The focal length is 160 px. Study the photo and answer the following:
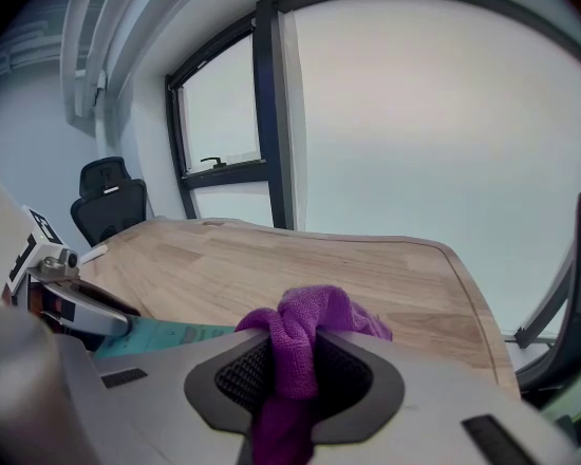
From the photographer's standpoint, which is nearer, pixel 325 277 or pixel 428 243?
pixel 325 277

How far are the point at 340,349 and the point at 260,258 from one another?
0.248m

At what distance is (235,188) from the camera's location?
0.939m

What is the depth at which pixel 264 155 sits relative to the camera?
2.318ft

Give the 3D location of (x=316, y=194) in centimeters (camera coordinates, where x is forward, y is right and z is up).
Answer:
(75.6, 12.3, 18.2)

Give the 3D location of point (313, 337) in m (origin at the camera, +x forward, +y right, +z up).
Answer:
(0.081, 0.013, -0.062)

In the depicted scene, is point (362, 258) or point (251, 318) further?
point (362, 258)

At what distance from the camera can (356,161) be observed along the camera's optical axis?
603 millimetres

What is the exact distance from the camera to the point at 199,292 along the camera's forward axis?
22.0cm

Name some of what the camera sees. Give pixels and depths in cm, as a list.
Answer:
- bunched purple cloth (304,327): 8.4 cm

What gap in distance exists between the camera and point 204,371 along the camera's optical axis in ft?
0.142

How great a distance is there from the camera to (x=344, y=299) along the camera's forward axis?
95 millimetres

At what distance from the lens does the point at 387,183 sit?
571 mm

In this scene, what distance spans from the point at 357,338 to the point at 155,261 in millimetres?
446

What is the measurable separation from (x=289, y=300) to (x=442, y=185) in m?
0.719

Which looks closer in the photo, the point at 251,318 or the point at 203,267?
the point at 251,318

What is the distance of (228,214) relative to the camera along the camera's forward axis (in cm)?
105.8

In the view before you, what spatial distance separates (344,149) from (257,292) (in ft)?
2.114
